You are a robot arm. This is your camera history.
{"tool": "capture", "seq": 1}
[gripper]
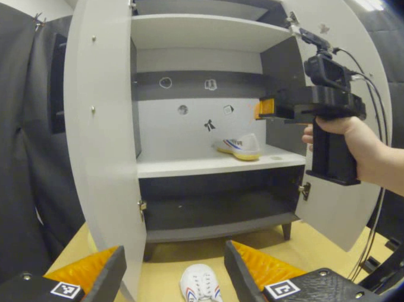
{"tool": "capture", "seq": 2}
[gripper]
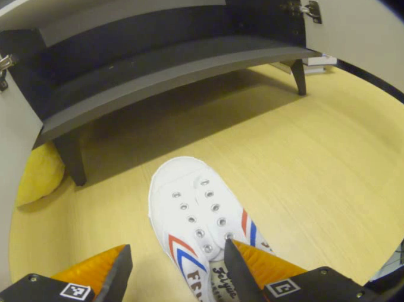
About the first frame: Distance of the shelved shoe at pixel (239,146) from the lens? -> About 52.1 centimetres
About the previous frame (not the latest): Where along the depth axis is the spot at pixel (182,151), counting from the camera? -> About 71.9 centimetres
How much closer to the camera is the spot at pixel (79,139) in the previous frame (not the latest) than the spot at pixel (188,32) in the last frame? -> 26.1 centimetres
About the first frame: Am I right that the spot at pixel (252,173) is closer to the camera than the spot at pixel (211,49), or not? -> No
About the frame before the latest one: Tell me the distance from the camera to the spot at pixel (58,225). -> About 65.1 centimetres
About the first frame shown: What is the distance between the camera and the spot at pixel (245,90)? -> About 73.7 centimetres
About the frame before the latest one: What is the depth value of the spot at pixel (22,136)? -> About 57.1 centimetres
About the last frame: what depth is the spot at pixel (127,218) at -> About 22.0 centimetres
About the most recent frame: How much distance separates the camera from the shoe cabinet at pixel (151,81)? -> About 22.3 centimetres
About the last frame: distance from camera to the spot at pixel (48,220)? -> About 21.4 centimetres
